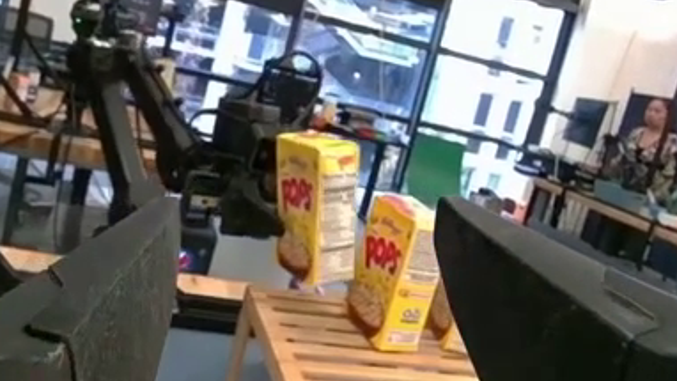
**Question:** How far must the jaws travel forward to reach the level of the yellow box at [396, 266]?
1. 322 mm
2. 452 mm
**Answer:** 1

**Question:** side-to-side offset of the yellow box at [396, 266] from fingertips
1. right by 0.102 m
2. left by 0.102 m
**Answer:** 1

